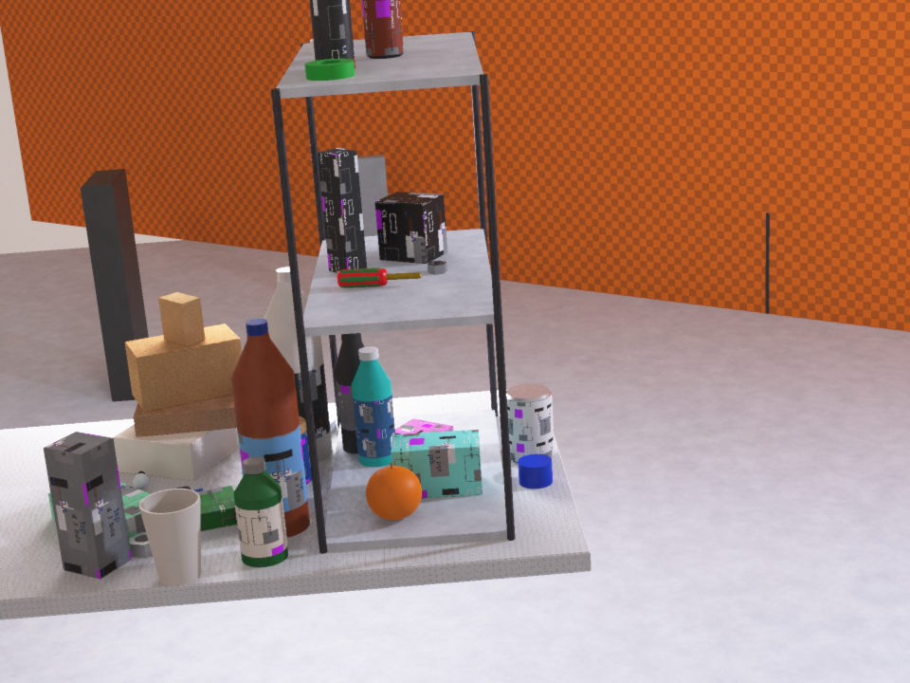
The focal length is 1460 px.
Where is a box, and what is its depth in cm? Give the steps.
Position in the image: (87, 504)
Edges: (76, 431), (100, 577)
Apparent size = √((100 − 76)² + (577 − 431)²) = 148 px
Actual size ≈ 20.2 cm
Depth = focal length × actual size / apparent size = 1460 × 20.2 / 148 = 199.3 cm
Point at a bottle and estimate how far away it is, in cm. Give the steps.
Position in the image: (260, 516)
Edges: (253, 457), (266, 566)
Apparent size = √((266 − 253)² + (566 − 457)²) = 110 px
Actual size ≈ 15.3 cm
Depth = focal length × actual size / apparent size = 1460 × 15.3 / 110 = 203.1 cm
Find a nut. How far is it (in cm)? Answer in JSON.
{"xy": [437, 267], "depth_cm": 213.1}
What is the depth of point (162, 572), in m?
1.96
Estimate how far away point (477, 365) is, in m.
4.72
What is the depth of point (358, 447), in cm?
228.2
